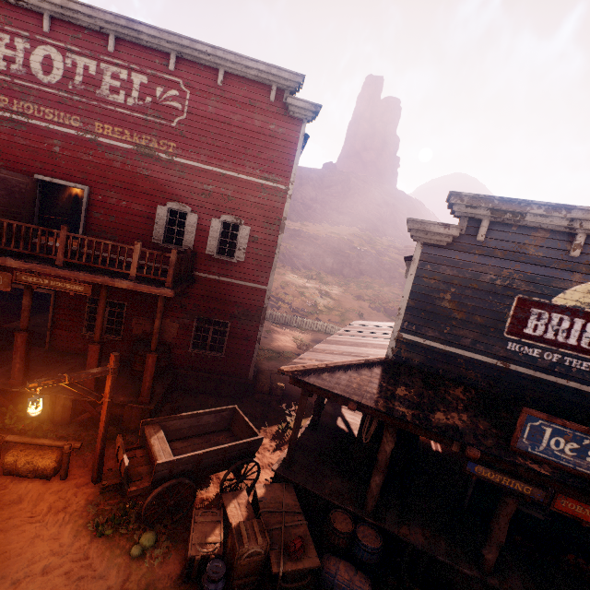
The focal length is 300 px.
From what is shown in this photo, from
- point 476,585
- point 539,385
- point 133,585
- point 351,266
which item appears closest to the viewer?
point 133,585

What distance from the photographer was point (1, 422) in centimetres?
855

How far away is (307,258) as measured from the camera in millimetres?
47500

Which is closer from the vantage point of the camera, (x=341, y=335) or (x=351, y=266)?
(x=341, y=335)

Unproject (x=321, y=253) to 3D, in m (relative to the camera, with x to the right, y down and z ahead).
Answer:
(4.41, -7.04, 49.53)

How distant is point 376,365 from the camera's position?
26.2 ft

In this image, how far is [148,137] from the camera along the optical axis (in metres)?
10.6

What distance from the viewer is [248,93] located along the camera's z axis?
1082cm

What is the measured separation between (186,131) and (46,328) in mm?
10531

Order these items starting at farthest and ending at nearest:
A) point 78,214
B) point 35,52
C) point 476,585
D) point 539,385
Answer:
point 78,214
point 35,52
point 539,385
point 476,585

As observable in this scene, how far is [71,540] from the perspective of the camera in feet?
19.5

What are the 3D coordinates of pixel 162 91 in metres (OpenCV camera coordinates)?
(-4.69, -7.21, 10.47)

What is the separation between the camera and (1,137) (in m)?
10.1

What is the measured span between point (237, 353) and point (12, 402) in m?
7.08

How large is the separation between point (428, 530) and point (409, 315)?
5.09 m

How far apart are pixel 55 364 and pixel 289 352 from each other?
12.5 metres

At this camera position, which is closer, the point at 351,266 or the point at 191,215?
the point at 191,215

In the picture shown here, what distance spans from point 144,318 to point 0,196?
5.96 m

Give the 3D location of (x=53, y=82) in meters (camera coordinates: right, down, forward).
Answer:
(-8.22, -7.22, 10.02)

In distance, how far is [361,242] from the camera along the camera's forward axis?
55.9 m

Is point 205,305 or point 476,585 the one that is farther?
point 205,305

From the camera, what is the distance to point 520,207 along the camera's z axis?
22.5ft

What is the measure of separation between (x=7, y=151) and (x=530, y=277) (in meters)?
16.5
